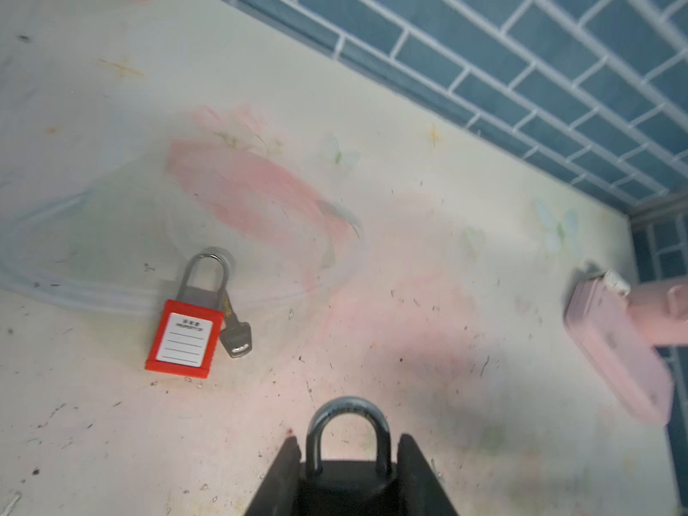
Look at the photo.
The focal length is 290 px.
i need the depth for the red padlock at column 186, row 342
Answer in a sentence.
In camera coordinates, the red padlock at column 186, row 342 has a depth of 19.7 centimetres.

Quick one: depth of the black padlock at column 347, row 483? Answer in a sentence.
The depth of the black padlock at column 347, row 483 is 7.8 centimetres.

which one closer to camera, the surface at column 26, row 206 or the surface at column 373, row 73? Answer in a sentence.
For the surface at column 26, row 206 versus the surface at column 373, row 73, closer to the camera is the surface at column 26, row 206.

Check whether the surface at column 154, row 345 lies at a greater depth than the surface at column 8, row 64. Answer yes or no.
no

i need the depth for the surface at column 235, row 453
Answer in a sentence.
The surface at column 235, row 453 has a depth from the camera of 20.5 centimetres.

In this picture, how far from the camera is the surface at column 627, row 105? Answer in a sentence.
The surface at column 627, row 105 has a depth from the camera of 39.6 centimetres.

